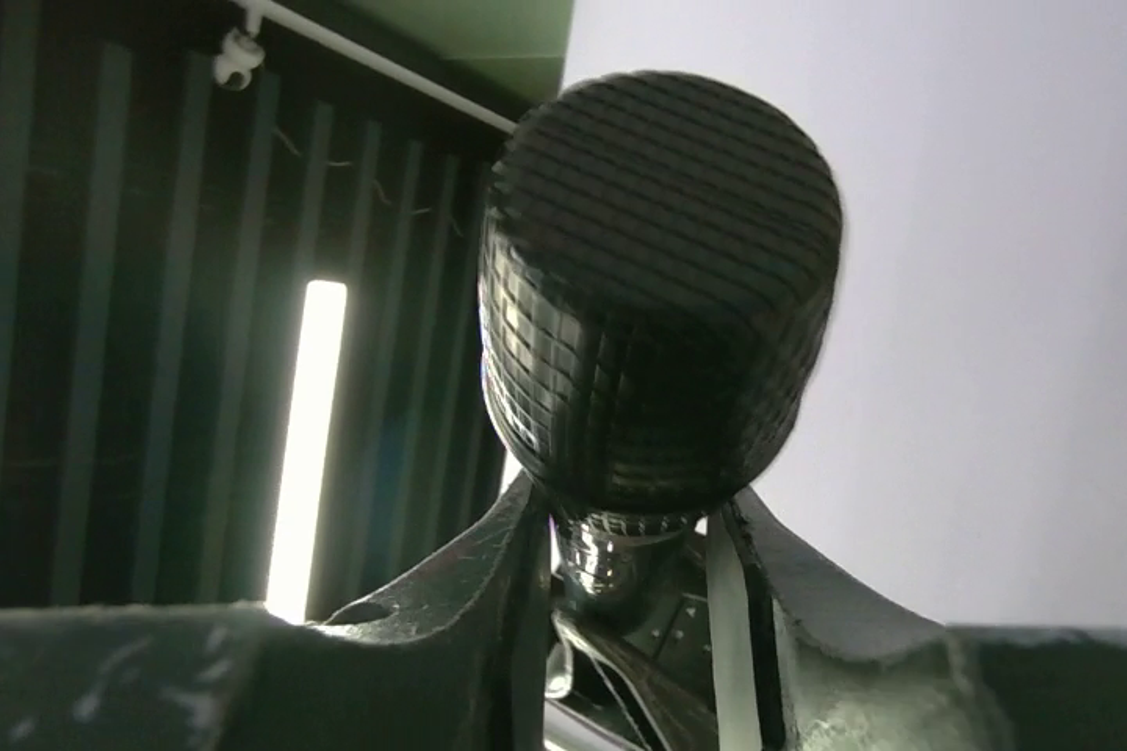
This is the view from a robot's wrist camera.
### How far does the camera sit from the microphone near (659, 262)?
7.5 centimeters.

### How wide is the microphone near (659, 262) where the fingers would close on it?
4.3 centimeters.

